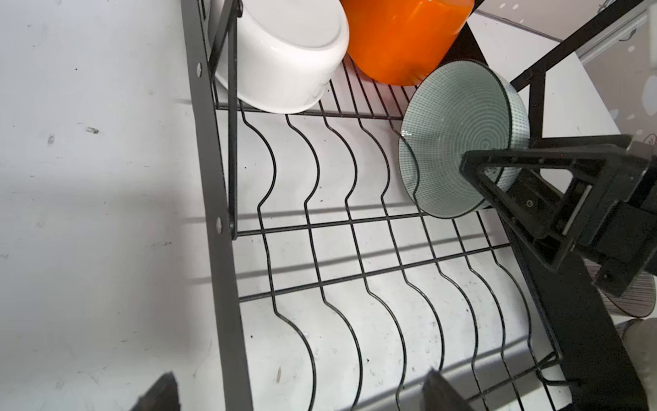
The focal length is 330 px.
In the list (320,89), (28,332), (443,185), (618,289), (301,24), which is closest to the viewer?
(28,332)

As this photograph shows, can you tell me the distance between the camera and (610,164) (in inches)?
7.09

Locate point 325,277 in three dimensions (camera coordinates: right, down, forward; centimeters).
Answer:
(-0.3, 4.8, 24.2)

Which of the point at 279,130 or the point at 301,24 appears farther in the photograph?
the point at 279,130

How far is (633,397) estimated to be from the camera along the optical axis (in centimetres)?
26.7

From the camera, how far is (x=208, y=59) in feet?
0.618

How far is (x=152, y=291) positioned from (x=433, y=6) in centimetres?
28.9

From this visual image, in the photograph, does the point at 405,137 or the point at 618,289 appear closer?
the point at 618,289

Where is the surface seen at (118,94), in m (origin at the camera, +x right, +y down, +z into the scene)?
(-0.151, -0.075, 0.225)

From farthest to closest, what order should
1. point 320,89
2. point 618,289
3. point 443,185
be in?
point 443,185 > point 320,89 > point 618,289

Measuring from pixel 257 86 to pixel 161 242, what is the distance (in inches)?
4.62

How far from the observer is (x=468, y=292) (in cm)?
30.7

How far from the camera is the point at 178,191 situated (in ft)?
0.726

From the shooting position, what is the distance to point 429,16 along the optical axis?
28.3 cm

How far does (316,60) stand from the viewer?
226 mm

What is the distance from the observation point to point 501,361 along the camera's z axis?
0.299 metres

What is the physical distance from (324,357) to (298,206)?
9.9 cm

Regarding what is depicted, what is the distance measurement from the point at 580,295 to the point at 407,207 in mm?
147

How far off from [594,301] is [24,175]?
1.335 feet

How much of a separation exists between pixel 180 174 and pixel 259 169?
0.188 feet

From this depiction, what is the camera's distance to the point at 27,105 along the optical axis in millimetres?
194

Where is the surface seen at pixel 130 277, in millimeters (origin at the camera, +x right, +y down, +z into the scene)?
(-118, 40, 190)
